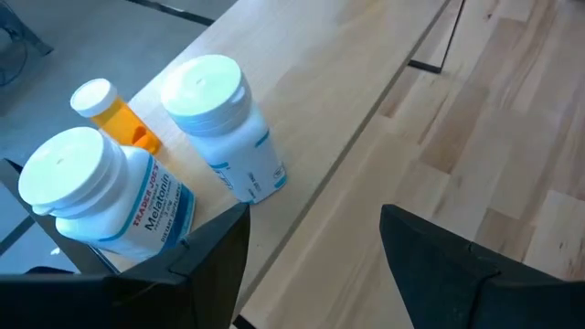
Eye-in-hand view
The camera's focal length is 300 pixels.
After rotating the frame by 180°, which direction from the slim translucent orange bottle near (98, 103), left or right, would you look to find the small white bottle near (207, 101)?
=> left
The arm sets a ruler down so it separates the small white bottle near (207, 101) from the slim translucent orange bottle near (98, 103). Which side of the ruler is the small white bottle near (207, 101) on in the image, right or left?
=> right
